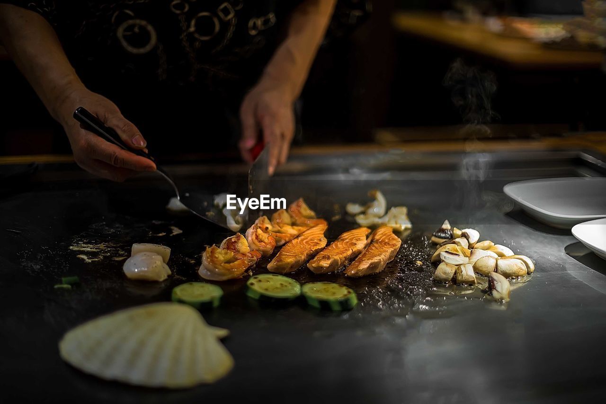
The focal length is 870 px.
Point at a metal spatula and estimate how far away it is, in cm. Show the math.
Pixel: (185, 198)
Edge pixels: (75, 110), (228, 228)
Apparent size = √((228 - 75)² + (228 - 110)²) = 193 px
True size ≈ 18.5 cm
Distance = focal length · true size / apparent size = 870 · 18.5 / 193 = 83.4 cm
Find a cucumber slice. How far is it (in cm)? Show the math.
Pixel: (329, 296)
Edge pixels: (302, 291), (357, 300)
Apparent size = √((357 - 302)² + (300 - 291)²) = 56 px
True size ≈ 4.5 cm
Distance = focal length · true size / apparent size = 870 · 4.5 / 56 = 69.9 cm
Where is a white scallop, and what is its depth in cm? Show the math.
Pixel: (148, 347)
Edge pixels: (58, 343), (228, 352)
Apparent size = √((228 - 58)² + (352 - 343)²) = 170 px
True size ≈ 12.1 cm
Distance = focal length · true size / apparent size = 870 · 12.1 / 170 = 61.9 cm
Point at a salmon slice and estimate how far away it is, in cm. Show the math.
Pixel: (340, 251)
Edge pixels: (311, 271), (369, 230)
Apparent size = √((369 - 311)² + (271 - 230)²) = 71 px
True size ≈ 6.3 cm
Distance = focal length · true size / apparent size = 870 · 6.3 / 71 = 77.2 cm
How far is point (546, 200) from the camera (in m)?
0.874
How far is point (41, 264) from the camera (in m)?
0.743
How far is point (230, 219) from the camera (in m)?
0.829
